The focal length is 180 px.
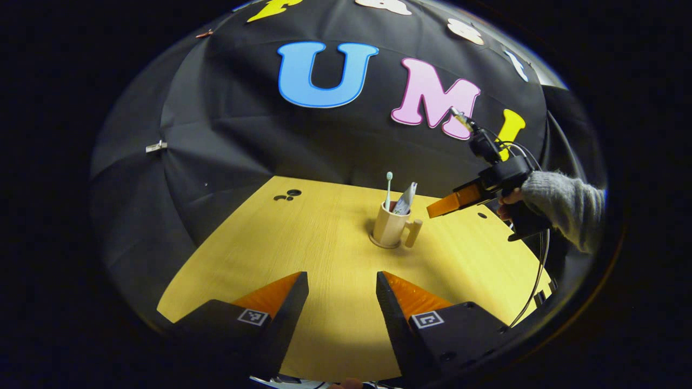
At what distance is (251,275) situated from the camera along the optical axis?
0.891 ft

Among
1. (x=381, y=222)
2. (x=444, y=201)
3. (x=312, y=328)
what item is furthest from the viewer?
(x=381, y=222)

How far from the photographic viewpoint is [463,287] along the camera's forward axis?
0.29 m

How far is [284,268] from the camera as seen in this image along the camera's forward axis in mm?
307

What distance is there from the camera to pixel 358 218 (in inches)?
20.20

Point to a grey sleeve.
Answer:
[565,202]

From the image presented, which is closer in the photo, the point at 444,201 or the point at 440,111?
the point at 444,201

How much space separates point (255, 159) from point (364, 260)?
0.58 metres

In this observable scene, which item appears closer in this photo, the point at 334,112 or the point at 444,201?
the point at 444,201

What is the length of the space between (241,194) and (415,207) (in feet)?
2.37

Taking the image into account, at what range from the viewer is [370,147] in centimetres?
59.5

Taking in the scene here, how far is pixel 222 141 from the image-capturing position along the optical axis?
1.693ft

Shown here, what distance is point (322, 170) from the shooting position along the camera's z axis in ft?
2.20

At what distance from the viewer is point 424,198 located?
2.333 ft

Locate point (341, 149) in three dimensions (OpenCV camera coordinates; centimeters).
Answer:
(-1.7, -20.4, 60.5)

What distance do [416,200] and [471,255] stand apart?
35.4 cm

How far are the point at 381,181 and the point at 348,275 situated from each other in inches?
18.66

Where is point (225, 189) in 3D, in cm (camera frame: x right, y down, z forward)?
(-51.8, -4.9, 61.2)
